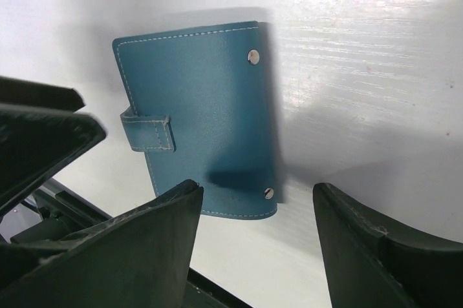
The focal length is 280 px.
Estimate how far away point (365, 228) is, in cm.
8.4
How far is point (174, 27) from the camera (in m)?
0.17
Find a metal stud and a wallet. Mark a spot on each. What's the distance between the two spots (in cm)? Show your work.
Metal stud: pixel (253, 57), depth: about 12.8 cm
Wallet: pixel (196, 116), depth: about 14.7 cm
Gap in the image plane: about 3.9 cm
Depth gap = 14.7 - 12.8 = 1.9 cm
Distance = sqrt(gap in the image plane^2 + depth gap^2) = sqrt(3.9^2 + 1.9^2) = 4.3 cm
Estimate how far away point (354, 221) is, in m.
0.09
